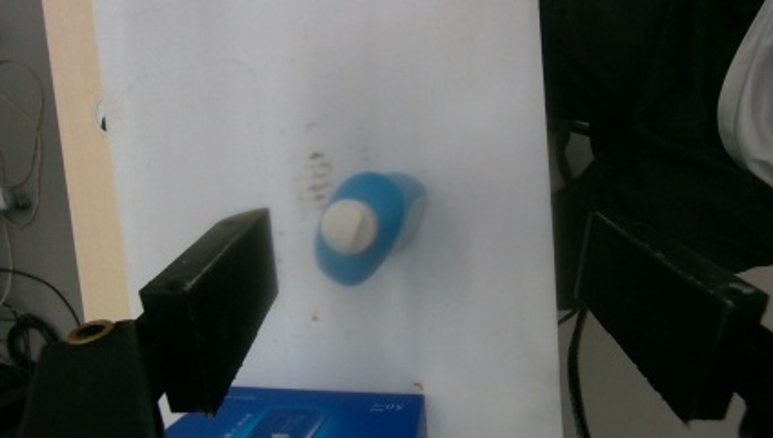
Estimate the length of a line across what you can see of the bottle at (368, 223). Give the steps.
Actual size: about 5.3 cm
Edge pixels: (337, 192), (393, 249)
Size in the image = sqrt((393 - 337)^2 + (249 - 192)^2) = 80 px
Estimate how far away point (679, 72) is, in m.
0.449
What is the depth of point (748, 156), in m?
0.408
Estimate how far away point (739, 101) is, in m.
0.412
